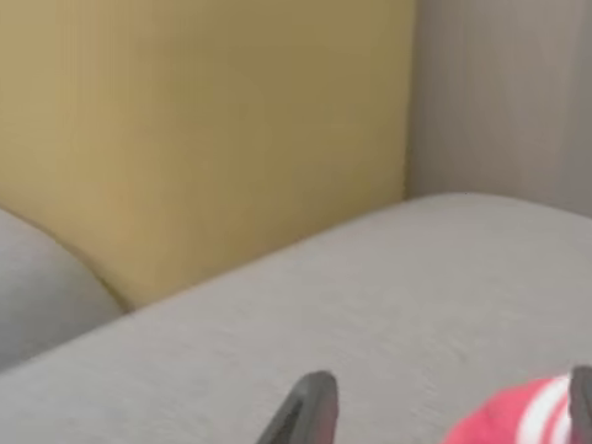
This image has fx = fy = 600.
Operator: Would you say point (132, 411) or point (312, 298) is farther from the camera?
Robot: point (312, 298)
Operator: Would you say point (403, 351) or point (186, 434) is farther from the camera?
Robot: point (403, 351)
Operator: Would you say point (188, 356) or point (492, 42) is farther from the camera?
Robot: point (492, 42)
Operator: Is the separation between point (200, 274) and the camera under 21 cm? Reply YES or NO.
Robot: NO
